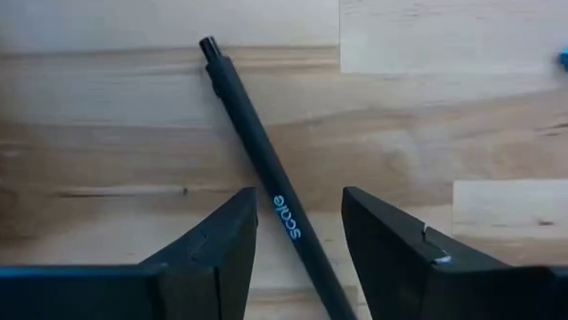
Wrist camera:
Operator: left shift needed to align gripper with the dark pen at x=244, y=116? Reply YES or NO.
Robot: YES
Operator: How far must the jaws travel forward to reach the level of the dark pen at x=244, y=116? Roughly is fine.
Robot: Approximately 0.02m.
